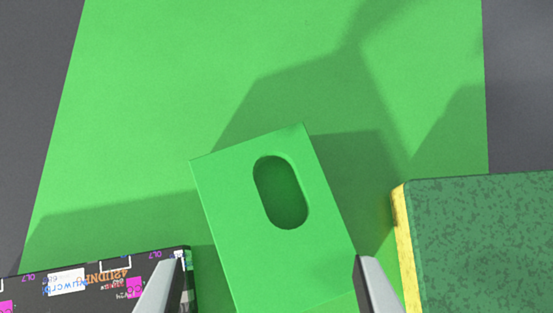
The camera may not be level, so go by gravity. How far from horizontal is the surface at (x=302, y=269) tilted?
0 deg

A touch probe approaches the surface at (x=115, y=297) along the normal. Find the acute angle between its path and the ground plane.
90 deg

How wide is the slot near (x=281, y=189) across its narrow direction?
2 cm

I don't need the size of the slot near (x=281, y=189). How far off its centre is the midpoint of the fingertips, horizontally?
3 cm

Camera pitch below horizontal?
75 deg

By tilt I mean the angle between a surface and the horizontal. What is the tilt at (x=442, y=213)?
0 deg

